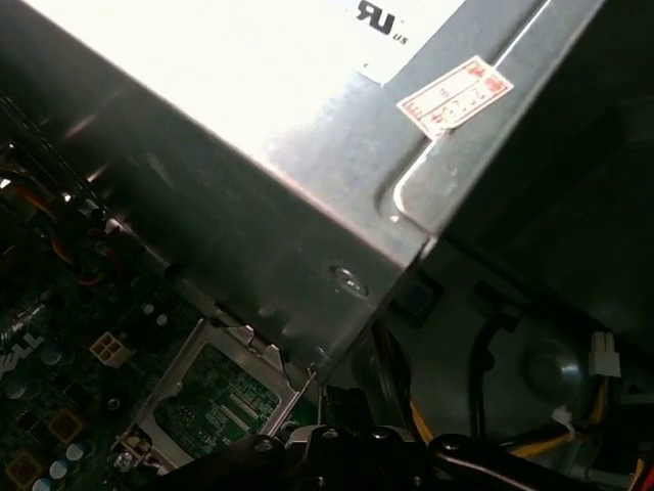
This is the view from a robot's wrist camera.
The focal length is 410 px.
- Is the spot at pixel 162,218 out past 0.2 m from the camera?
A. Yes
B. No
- B
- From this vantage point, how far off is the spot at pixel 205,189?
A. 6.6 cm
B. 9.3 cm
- A
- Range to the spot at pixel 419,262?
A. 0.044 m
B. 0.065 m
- A
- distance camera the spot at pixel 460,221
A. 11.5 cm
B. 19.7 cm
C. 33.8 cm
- B
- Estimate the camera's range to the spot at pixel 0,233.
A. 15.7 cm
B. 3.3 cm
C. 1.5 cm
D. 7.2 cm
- A
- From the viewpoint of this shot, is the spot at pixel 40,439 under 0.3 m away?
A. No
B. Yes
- B
